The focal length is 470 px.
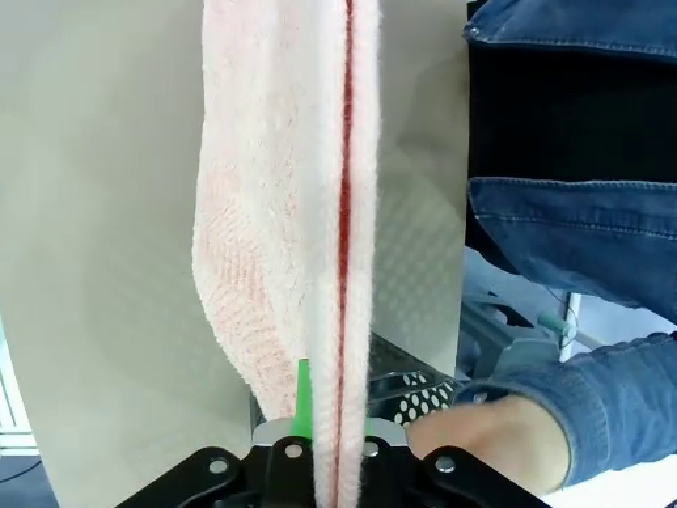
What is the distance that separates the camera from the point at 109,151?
46.4 cm

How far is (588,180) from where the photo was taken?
0.399 m

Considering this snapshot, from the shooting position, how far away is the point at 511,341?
1.338 m

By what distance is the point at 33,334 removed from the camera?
1.556 ft

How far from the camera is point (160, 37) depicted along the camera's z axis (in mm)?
454

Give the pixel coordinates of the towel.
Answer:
(283, 210)

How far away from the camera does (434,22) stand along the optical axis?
54.5 centimetres

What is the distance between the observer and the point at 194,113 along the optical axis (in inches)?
19.10

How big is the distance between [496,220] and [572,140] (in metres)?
0.155

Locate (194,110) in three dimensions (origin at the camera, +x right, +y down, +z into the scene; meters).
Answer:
(-0.155, -0.158, 0.484)

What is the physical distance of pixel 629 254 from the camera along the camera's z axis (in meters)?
0.377

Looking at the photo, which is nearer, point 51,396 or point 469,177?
point 51,396

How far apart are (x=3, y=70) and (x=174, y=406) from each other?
0.457 m

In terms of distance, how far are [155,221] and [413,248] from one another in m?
0.318

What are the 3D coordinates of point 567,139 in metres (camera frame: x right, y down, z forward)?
(0.224, -0.112, 0.417)

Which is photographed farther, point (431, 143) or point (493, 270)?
point (493, 270)

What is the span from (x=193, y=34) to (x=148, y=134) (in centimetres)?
12.1

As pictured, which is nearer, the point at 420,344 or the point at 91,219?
the point at 91,219
